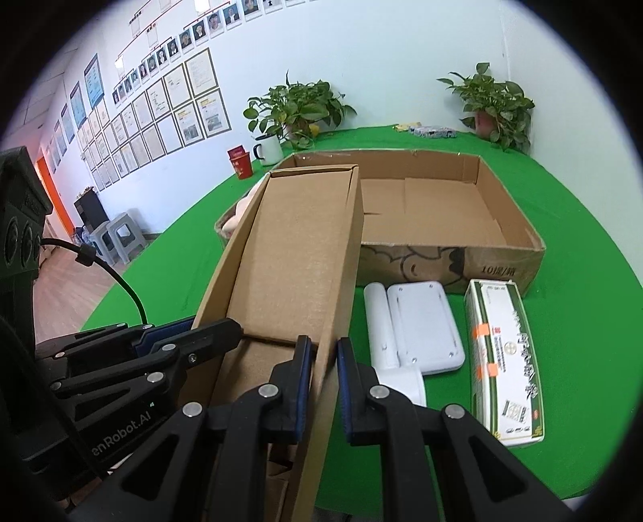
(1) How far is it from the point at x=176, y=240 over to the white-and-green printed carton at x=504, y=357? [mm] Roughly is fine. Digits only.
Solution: 641
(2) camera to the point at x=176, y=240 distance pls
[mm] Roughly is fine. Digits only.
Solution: 515
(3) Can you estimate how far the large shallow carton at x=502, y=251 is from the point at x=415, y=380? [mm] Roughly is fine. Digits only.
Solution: 162
